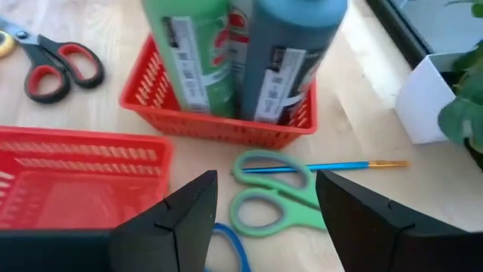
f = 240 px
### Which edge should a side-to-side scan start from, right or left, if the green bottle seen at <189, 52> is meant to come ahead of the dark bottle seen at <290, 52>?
Left.

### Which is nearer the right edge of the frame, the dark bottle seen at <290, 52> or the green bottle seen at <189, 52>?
The dark bottle.

